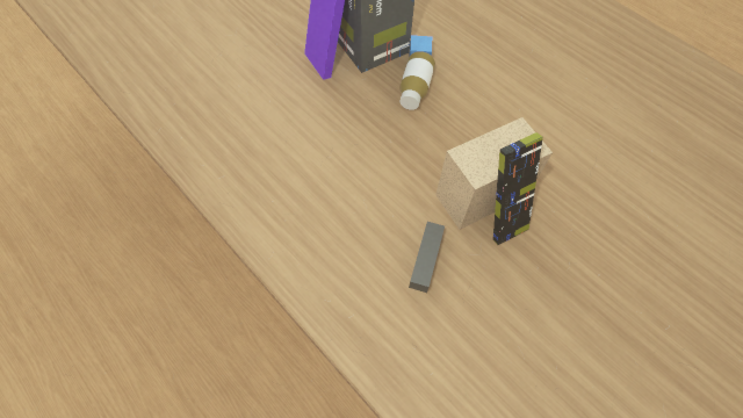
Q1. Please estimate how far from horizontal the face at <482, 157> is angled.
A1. 0°.

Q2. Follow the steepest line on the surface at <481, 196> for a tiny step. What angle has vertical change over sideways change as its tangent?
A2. 90°.

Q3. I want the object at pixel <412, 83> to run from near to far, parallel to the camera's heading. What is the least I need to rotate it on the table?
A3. 14°.

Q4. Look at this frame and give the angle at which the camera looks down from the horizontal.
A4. 61°.

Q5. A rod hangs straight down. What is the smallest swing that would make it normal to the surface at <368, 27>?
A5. 90°.

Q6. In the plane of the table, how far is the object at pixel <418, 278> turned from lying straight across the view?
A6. 73°.

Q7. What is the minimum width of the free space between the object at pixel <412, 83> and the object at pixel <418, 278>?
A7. 202 millimetres.

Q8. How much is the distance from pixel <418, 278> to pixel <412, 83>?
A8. 310 millimetres.

